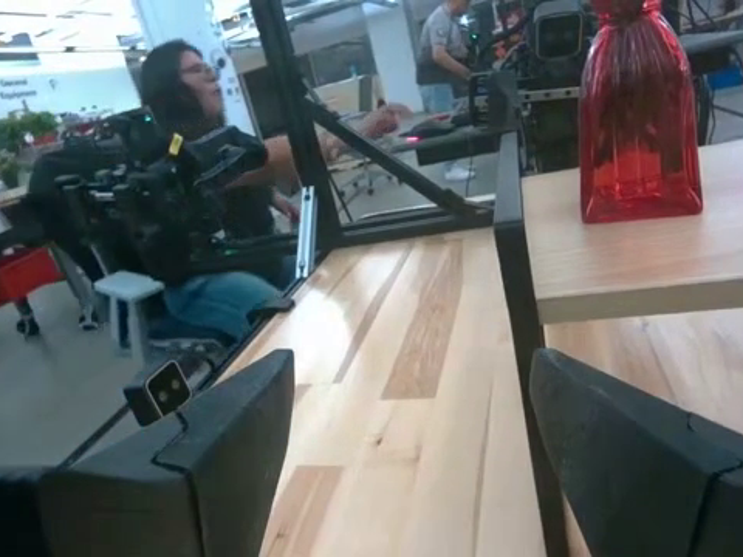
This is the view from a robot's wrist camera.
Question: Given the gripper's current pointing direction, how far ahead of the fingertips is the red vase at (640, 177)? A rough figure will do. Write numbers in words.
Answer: one hundred forty-one millimetres

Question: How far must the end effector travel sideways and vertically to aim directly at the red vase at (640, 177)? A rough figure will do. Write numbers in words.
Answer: right by one hundred eighteen millimetres, up by nineteen millimetres

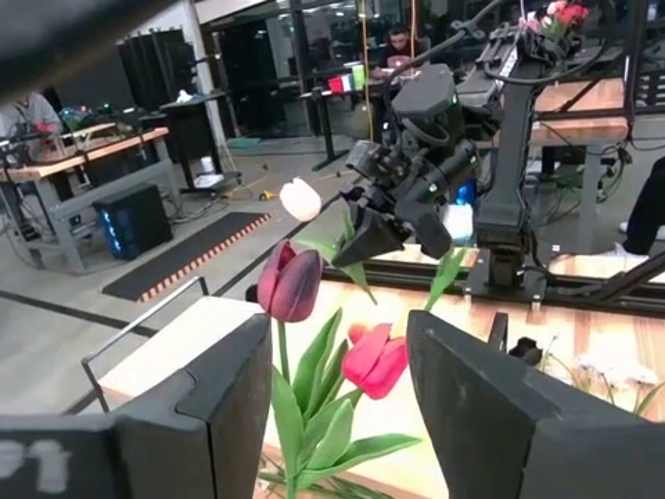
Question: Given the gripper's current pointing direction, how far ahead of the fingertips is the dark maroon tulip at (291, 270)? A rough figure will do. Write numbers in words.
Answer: one hundred thirty-seven millimetres

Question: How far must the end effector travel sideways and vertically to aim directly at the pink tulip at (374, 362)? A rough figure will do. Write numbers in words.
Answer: right by thirty-one millimetres, down by ninety-three millimetres

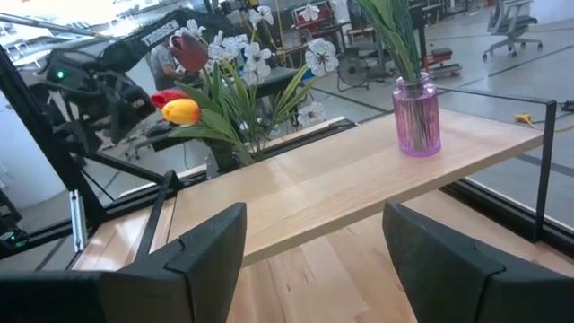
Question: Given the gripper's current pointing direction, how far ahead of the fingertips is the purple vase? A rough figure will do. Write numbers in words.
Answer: two hundred six millimetres

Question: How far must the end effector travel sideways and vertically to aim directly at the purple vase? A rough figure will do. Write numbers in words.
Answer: right by one hundred twenty millimetres, up by twelve millimetres

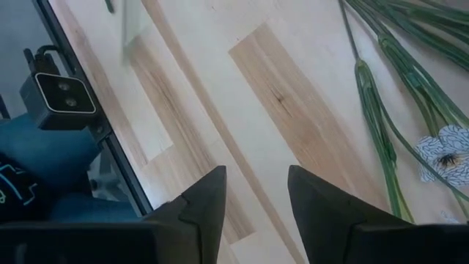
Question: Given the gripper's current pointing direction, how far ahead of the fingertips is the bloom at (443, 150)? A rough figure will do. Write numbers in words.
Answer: thirty-four millimetres

